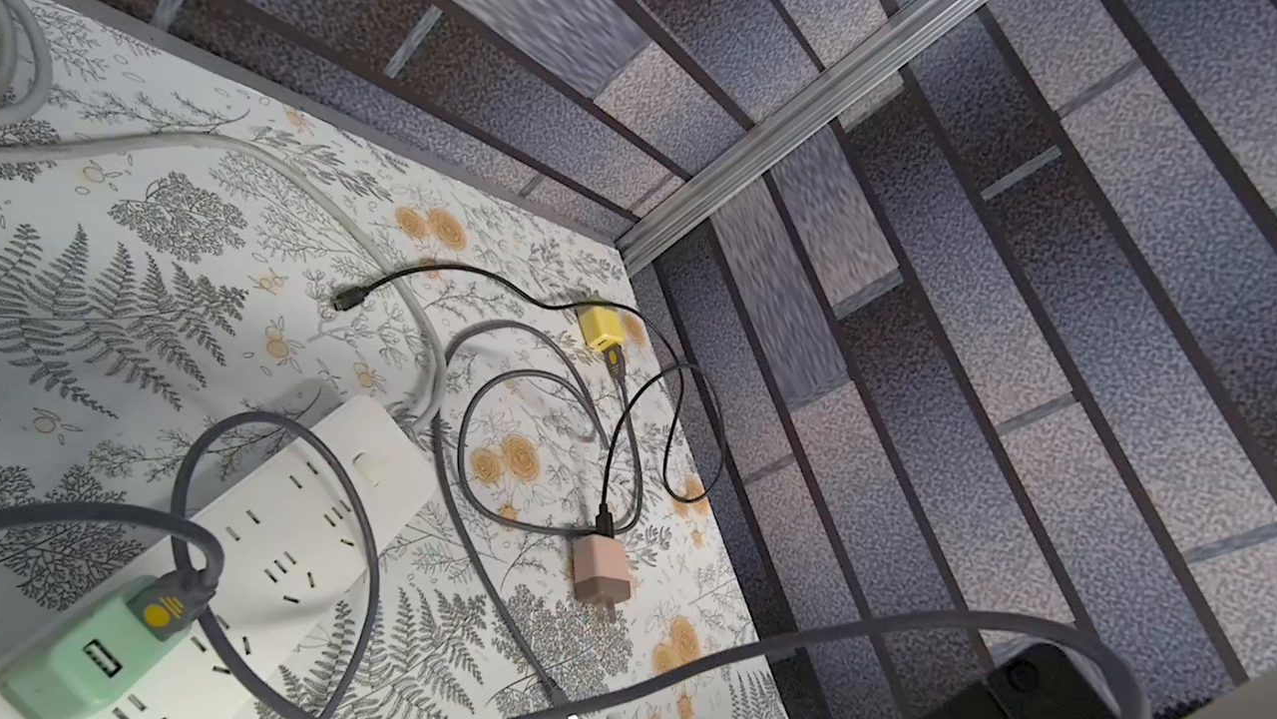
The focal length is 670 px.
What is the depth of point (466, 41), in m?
0.562
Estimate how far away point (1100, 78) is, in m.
0.621
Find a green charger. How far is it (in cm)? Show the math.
Pixel: (81, 670)
Edges: (84, 615), (131, 687)
Apparent size = sqrt((131 - 84)**2 + (687 - 615)**2) = 86 px
Actual size ~ 2.6 cm
Distance = focal length * actual size / apparent size = 670 * 2.6 / 86 = 20.3 cm
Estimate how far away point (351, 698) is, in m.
0.350
